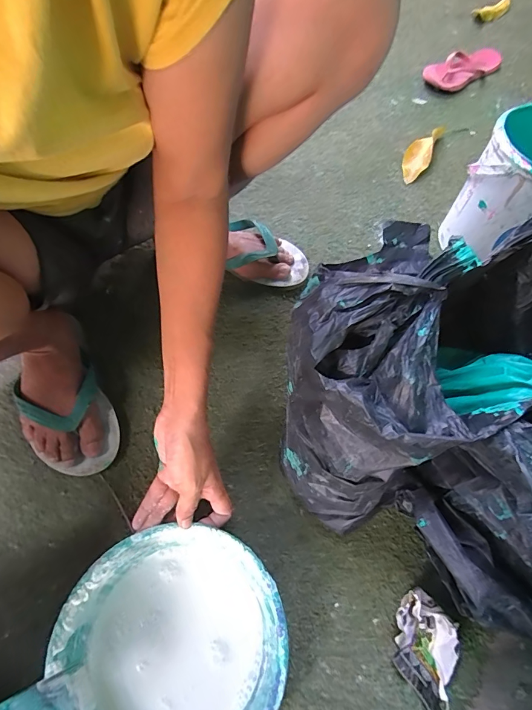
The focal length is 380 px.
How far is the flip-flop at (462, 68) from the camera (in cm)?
92.4
